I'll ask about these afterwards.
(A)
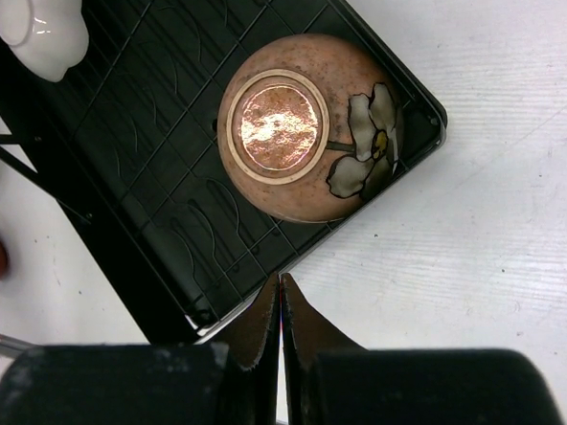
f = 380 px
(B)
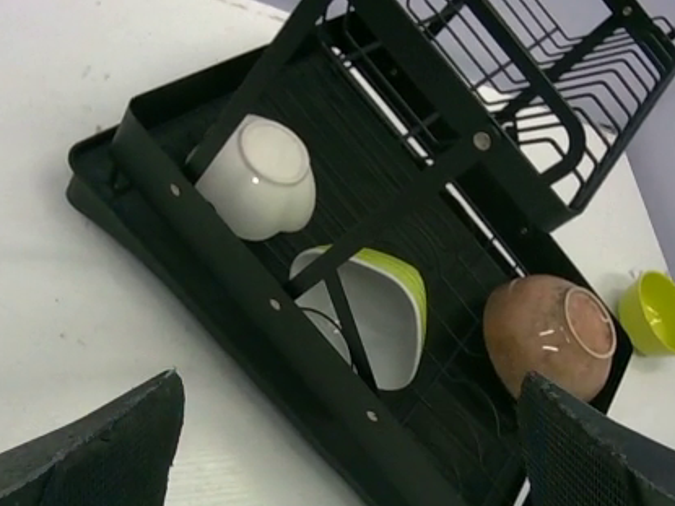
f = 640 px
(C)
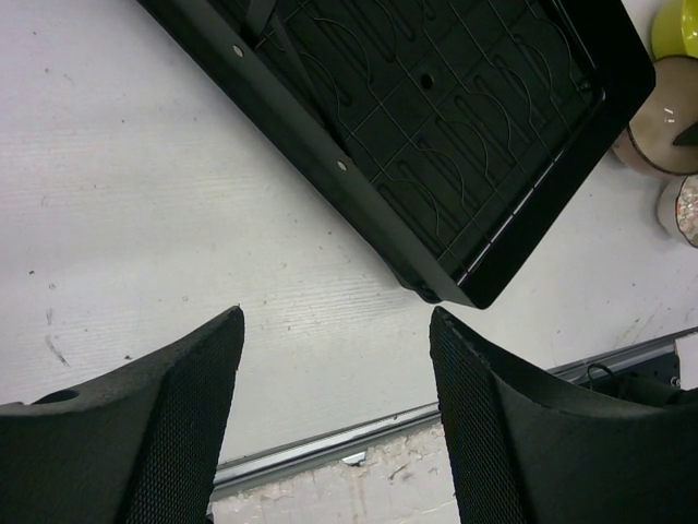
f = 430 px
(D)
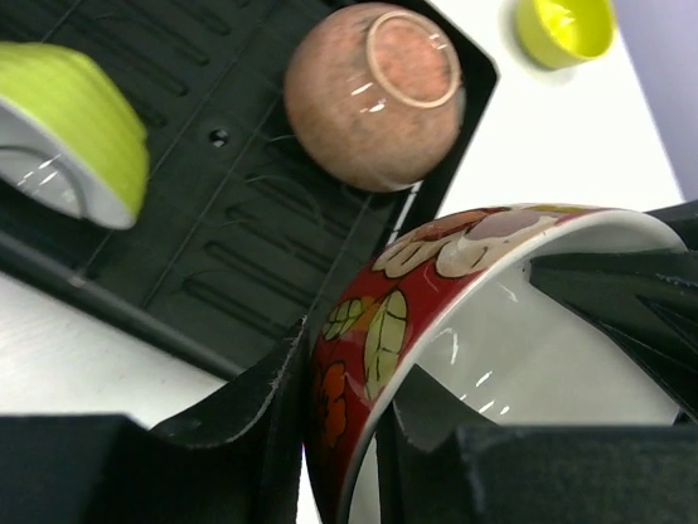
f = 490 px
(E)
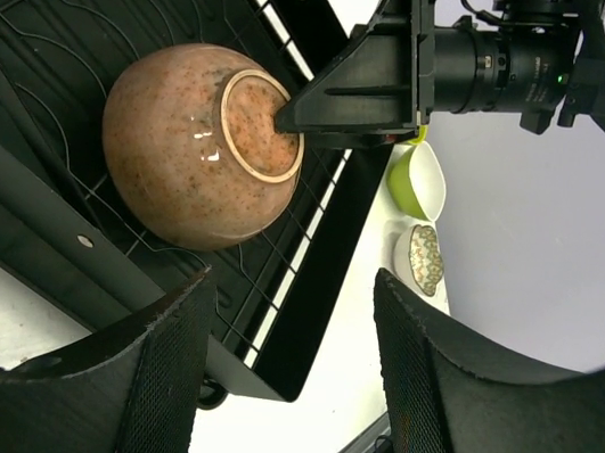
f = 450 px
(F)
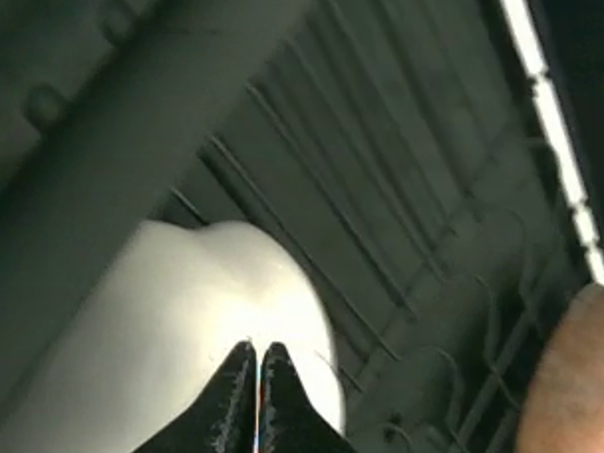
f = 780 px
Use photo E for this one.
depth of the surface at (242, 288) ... 0.346m
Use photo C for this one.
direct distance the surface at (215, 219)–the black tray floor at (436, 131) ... 0.212m
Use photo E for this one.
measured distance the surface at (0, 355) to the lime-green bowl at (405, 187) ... 0.477m
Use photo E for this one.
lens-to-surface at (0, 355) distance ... 0.249m
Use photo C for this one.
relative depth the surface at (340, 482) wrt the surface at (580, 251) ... -0.102m
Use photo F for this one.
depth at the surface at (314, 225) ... 0.279m
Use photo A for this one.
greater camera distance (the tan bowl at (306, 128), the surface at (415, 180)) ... the surface at (415, 180)
